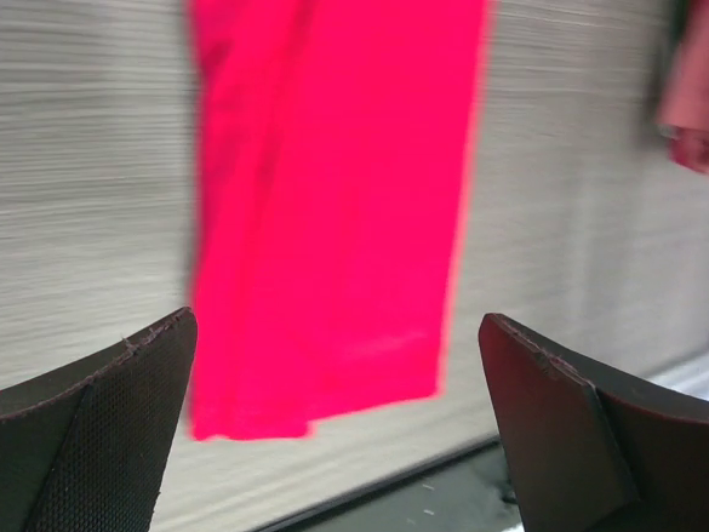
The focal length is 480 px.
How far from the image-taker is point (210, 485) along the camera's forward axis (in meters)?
0.291

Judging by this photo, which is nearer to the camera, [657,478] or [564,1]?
[657,478]

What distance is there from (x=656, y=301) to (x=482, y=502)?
10.76 inches

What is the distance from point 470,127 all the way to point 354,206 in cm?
9.9

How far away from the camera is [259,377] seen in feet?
0.895

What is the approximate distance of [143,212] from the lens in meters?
0.230

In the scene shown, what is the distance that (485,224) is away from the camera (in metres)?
0.343

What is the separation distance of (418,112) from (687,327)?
1.518 feet

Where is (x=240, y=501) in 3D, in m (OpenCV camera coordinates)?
(-0.073, 0.151, 0.305)

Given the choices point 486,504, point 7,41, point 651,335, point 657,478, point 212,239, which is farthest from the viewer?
point 651,335

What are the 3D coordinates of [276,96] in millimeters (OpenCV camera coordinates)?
(-39, -86, 238)

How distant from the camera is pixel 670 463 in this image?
2.49 inches

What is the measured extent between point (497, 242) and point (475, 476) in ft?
0.697

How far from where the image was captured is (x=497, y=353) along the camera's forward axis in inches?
5.18

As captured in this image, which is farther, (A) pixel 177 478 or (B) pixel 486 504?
(B) pixel 486 504

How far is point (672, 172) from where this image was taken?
443mm

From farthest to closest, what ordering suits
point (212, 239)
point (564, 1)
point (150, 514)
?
point (564, 1), point (212, 239), point (150, 514)

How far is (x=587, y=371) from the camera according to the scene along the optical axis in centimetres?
9.3

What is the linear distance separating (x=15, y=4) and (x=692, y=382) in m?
0.730

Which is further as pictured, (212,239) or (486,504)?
(486,504)

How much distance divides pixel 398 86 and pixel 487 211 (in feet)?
0.386

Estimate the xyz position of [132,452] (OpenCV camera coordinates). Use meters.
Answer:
(-0.048, 0.040, 0.102)

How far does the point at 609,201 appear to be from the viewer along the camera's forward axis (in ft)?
1.335
